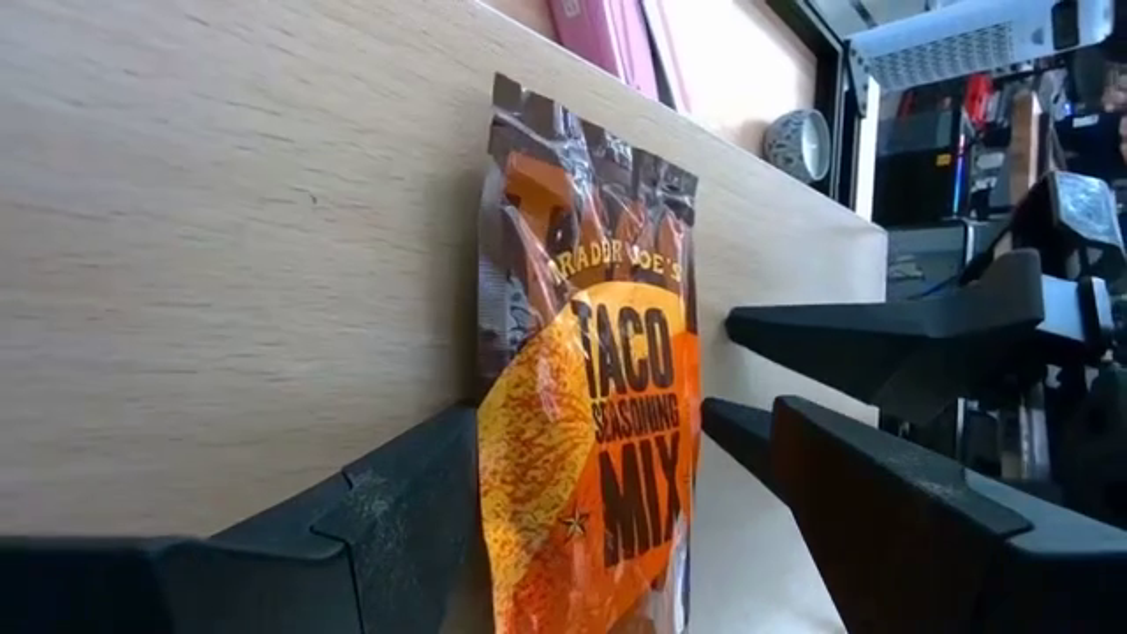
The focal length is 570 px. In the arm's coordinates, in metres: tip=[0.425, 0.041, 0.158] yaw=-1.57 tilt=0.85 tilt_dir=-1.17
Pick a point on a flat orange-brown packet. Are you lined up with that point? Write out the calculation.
Flat orange-brown packet: pixel (590, 405)
Where the gripper would land if it went straight down: (591, 416)
Error right in the image: about 0.001 m
Error up in the image: about 0.002 m
Image right, in the arm's axes = (cos(yaw), sin(yaw)) = (cos(-1.57), sin(-1.57)) = (0.001, -1.000)
Image up, in the arm's axes = (-sin(yaw), cos(yaw)) = (1.000, 0.001)
Move = error right * image right + error up * image up = 0.001 * (0.001, -1.000) + 0.002 * (1.000, 0.001) = (0.002, -0.001) m
Target = tip + move = (0.425, 0.041) + (0.002, -0.001) = (0.427, 0.040) m
Distance to move = sqrt(0.002^2 + (-0.001)^2) = 0.002 m
Lined up (within 0.02 m)? 0.002 < 0.02, so yes
